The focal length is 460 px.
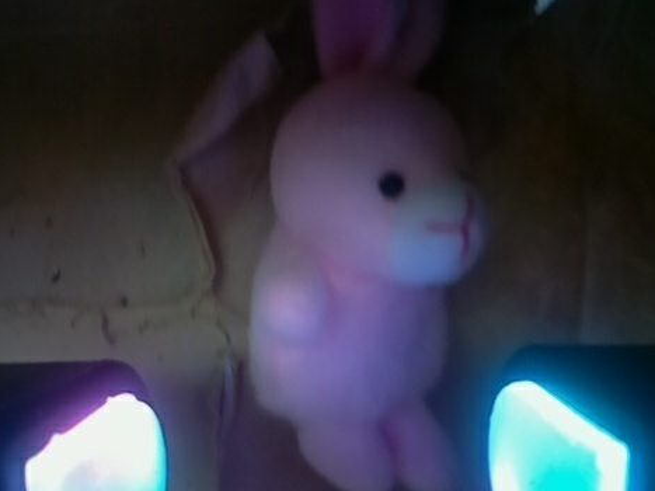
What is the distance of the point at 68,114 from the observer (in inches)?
3.68

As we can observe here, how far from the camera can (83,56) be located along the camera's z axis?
94mm

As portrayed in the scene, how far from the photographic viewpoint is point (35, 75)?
9.2cm

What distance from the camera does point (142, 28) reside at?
0.317 feet

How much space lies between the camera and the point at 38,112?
0.092m

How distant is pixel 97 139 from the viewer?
9.5 centimetres
